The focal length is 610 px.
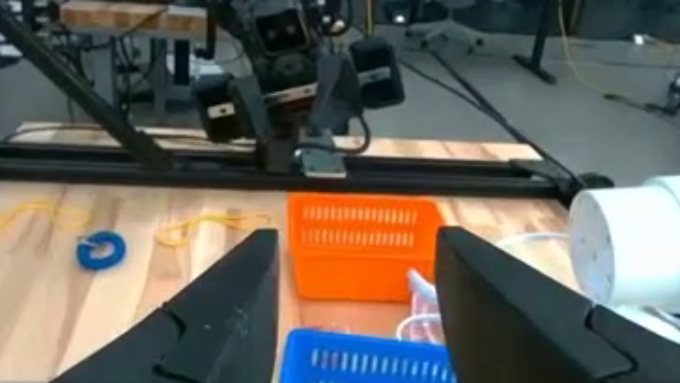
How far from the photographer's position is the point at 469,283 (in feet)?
0.299

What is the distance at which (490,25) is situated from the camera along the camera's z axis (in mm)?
4535

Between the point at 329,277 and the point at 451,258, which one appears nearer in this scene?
the point at 451,258

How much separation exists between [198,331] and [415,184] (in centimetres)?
71.0

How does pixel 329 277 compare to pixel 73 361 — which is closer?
pixel 73 361

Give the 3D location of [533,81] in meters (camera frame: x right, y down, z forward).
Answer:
(1.364, -0.783, 4.348)

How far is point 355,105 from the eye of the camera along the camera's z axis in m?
0.535

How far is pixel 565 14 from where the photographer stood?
4287mm

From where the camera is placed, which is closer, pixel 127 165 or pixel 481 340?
pixel 481 340

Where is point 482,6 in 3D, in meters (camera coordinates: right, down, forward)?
(1.049, -1.364, 4.484)

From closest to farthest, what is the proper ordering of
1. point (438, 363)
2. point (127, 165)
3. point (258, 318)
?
1. point (258, 318)
2. point (438, 363)
3. point (127, 165)

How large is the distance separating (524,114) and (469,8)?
49.55 inches

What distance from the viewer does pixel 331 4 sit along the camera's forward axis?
563mm

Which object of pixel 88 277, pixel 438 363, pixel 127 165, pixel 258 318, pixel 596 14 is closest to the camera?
pixel 258 318

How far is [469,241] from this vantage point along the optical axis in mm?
100

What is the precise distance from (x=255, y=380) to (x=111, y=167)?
69.2 cm

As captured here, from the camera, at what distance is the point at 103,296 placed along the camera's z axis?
0.529 metres

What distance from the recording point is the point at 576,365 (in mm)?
65

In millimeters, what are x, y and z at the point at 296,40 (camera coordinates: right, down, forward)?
(-39, -134, 534)

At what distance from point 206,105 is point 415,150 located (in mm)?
419

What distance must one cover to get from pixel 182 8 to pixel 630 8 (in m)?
3.735

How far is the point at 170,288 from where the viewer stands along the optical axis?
54.8 cm

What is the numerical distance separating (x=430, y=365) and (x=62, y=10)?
1569mm
